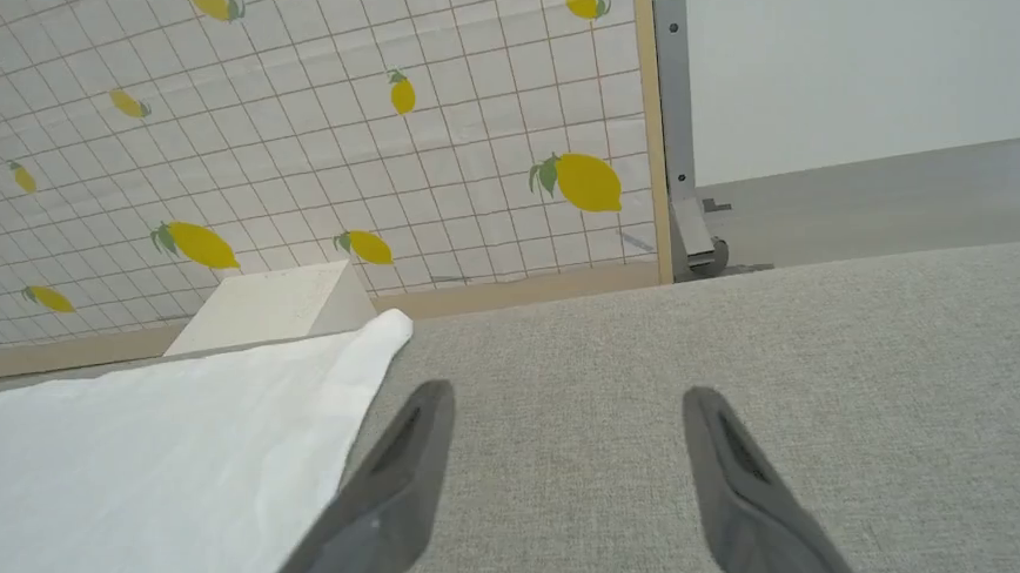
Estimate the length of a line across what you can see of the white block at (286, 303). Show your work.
Actual span ≈ 25.0 cm
Opposite edges: (193, 317), (366, 292)
Apparent span = √((366 − 193)² + (317 − 292)²) = 175 px
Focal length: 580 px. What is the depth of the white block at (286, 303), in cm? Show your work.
Distance = focal length × actual span / apparent span = 580 × 25.0 / 175 = 82.9 cm
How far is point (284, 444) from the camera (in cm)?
26.6
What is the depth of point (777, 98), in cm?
84.7
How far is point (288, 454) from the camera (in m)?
0.260
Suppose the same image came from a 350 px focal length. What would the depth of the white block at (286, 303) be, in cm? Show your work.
Distance = focal length × actual span / apparent span = 350 × 25.0 / 175 = 50.0 cm
